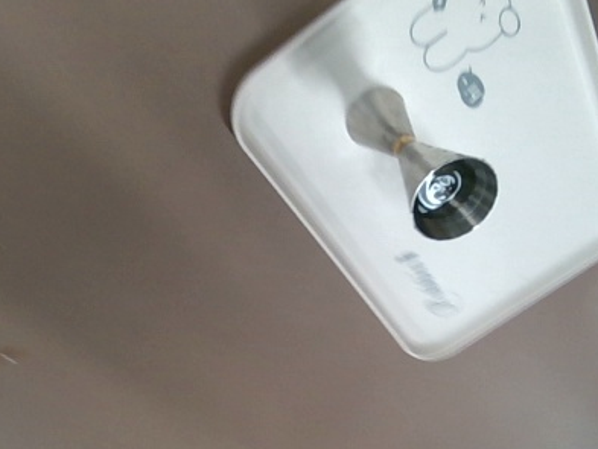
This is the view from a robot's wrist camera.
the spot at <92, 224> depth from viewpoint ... 38.3 centimetres.
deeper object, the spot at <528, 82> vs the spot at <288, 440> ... The spot at <288, 440>.
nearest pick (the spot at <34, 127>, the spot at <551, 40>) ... The spot at <34, 127>.
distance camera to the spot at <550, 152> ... 45.0 centimetres.
